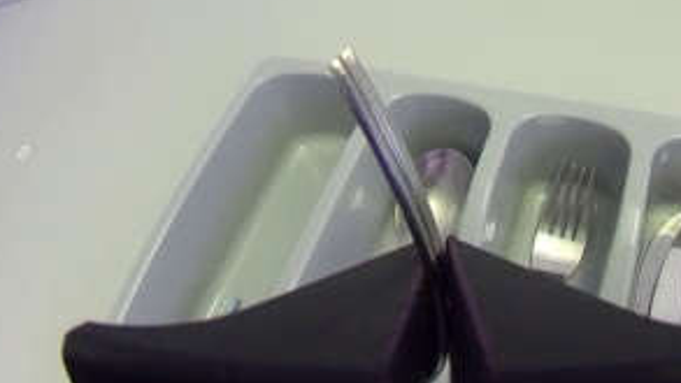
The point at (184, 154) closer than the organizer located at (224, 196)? no
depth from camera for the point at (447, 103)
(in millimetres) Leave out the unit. 250
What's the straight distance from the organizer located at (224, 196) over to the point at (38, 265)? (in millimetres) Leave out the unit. 197
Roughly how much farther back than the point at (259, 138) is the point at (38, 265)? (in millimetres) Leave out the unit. 56
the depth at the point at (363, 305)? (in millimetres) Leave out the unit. 66
